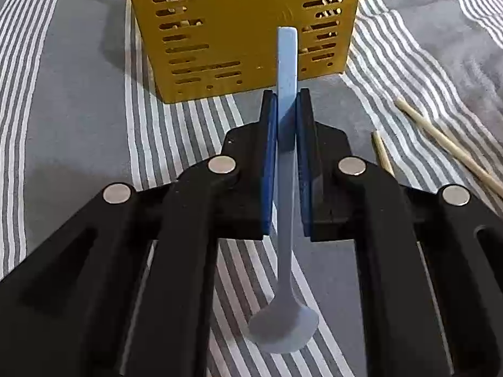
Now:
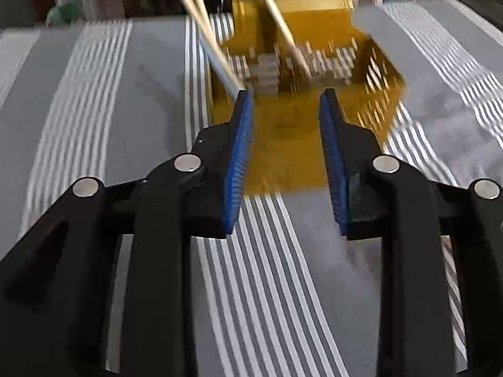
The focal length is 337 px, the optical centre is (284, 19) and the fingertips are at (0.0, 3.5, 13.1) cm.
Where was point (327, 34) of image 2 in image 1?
out of view
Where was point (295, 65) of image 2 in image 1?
out of view
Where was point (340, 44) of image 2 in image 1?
out of view
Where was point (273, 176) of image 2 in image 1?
[221, 70]
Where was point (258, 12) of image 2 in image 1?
out of view
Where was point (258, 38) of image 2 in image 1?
out of view
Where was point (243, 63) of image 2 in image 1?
out of view
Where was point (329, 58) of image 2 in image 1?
out of view
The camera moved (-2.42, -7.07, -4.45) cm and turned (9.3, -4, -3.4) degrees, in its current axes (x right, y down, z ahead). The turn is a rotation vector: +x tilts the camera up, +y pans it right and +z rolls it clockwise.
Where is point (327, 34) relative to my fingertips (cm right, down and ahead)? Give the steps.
In image 1: out of view, so can't triangulate
Depth ~ 29.8 cm
Right of the camera = (x - centre x) * depth / focal length = (327 - 284) * 29.8 / 337 = 3.8 cm
Down from the camera = (y - centre y) * depth / focal length = (34 - 19) * 29.8 / 337 = 1.3 cm
From the fingertips = (right, down, depth) - fingertips = (3.8, 1.3, 29.8) - (0.0, 3.5, 13.1) = (3.8, -2.2, 16.7) cm
Between the fingers? no
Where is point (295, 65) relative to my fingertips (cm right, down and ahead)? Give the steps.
In image 1: out of view, so can't triangulate
Depth ~ 28.4 cm
Right of the camera = (x - centre x) * depth / focal length = (295 - 284) * 28.4 / 337 = 0.9 cm
Down from the camera = (y - centre y) * depth / focal length = (65 - 19) * 28.4 / 337 = 3.9 cm
From the fingertips = (right, down, depth) - fingertips = (0.9, 3.9, 28.4) - (0.0, 3.5, 13.1) = (0.9, 0.4, 15.3) cm
Between the fingers? no
